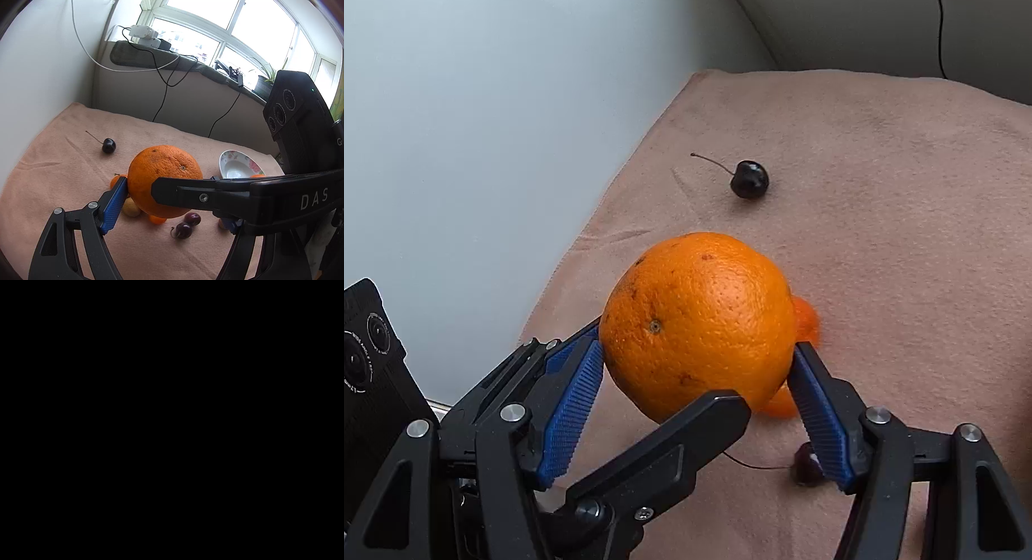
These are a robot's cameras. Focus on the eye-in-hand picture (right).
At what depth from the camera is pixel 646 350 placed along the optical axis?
4.22 inches

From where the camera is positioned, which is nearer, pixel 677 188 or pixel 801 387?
pixel 801 387

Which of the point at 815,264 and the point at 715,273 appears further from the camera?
the point at 815,264

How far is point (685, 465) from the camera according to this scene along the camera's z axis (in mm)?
77

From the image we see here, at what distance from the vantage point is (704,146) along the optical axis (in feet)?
0.986

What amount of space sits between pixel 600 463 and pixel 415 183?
27.0 cm

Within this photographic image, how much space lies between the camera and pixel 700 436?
0.082 metres

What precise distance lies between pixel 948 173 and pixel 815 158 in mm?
96

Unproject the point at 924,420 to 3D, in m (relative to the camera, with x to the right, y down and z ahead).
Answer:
(0.113, 0.070, 0.129)

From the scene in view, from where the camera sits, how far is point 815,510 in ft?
0.454

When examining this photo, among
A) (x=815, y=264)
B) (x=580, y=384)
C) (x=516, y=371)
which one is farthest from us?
(x=815, y=264)

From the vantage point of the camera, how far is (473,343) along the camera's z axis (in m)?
0.301

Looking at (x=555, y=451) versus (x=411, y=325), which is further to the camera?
(x=411, y=325)

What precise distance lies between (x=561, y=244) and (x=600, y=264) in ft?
0.190

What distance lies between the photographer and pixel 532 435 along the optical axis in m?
0.071

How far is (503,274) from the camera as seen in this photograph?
0.998 ft

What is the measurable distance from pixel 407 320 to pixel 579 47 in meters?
0.308

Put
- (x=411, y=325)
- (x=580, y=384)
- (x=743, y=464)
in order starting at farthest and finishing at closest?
1. (x=411, y=325)
2. (x=743, y=464)
3. (x=580, y=384)

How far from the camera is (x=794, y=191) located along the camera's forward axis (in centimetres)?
22.5

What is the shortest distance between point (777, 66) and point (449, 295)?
53.4 centimetres

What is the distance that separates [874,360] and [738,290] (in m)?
0.102

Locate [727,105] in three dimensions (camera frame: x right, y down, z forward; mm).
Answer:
(38, -170, 307)

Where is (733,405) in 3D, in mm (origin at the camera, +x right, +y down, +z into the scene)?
(11, 32, 85)
